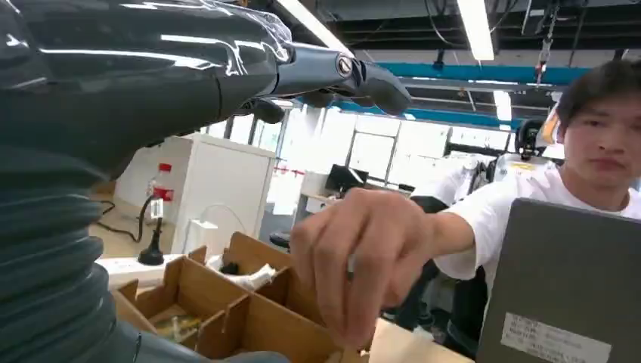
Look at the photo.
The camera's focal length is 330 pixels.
> If you stretched a string from the spot at pixel (x=409, y=76) straight to the spot at pixel (x=610, y=292), how long would it be?
~167.6 inches.
> I'd like the distance from the camera to the spot at pixel (x=409, y=76).
~162.7 inches.
> Does the spot at pixel (x=601, y=277) lie beyond 4 inches of the camera? True or false?
True.
> How far does the spot at pixel (x=610, y=292) lie from the point of view of this shot?
~8.8 inches.
